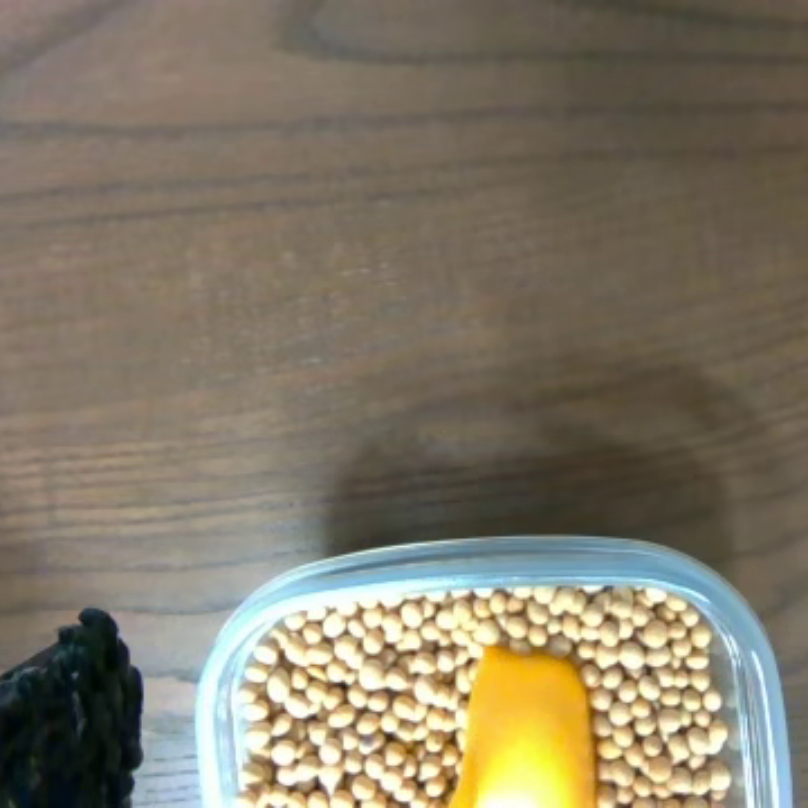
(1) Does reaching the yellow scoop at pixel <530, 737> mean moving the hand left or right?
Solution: right
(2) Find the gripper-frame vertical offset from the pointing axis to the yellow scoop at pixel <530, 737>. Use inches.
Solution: down: 3.5 in
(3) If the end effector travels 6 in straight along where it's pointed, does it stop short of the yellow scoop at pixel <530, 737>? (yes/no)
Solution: no
